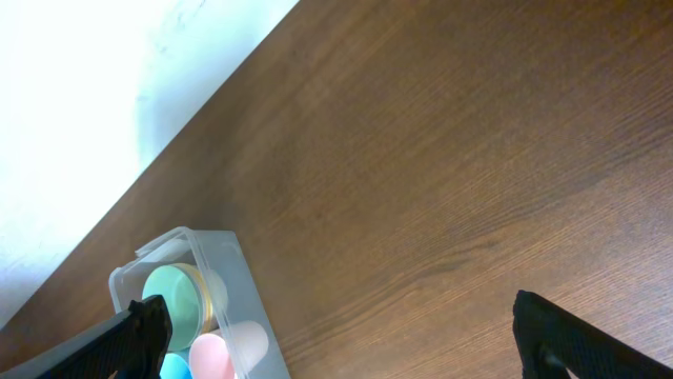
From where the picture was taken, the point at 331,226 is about 17.9 inches away.
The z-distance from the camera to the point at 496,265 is 14.4 inches.
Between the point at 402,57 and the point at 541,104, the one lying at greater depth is the point at 402,57.
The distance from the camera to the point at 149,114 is 20.7 inches.
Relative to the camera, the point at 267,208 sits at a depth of 19.7 inches.
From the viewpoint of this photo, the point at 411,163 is 16.2 inches away.
